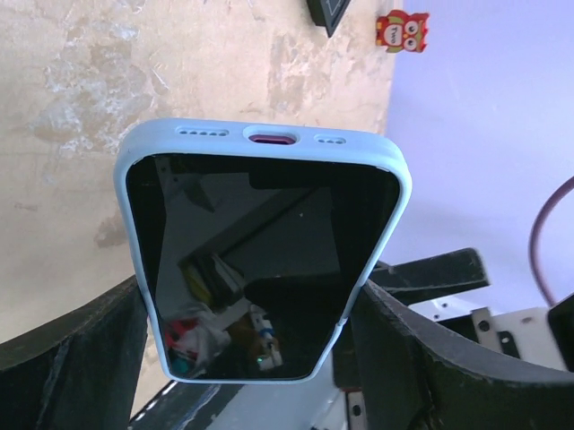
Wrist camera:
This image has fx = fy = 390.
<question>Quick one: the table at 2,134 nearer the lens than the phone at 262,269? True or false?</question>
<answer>False</answer>
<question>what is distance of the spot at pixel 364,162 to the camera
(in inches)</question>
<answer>Approximately 3.6 inches</answer>
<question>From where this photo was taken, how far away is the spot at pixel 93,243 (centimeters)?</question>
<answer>Approximately 25.1 centimeters</answer>
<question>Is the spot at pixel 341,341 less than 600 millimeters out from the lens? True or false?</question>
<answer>True</answer>
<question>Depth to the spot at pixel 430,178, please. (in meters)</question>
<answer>Approximately 0.754 meters</answer>
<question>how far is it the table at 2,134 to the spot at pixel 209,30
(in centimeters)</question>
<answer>Approximately 16.5 centimeters</answer>
